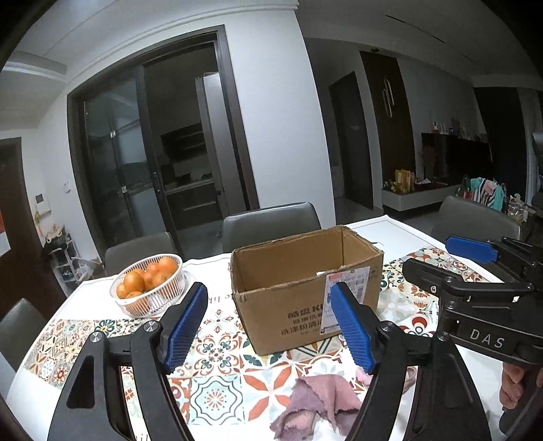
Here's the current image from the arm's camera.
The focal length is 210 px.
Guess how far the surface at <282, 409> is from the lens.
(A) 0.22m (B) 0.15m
A
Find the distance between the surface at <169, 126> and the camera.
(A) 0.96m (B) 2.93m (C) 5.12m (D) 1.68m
B
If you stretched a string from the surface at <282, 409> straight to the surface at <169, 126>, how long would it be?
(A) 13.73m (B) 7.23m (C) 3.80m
C
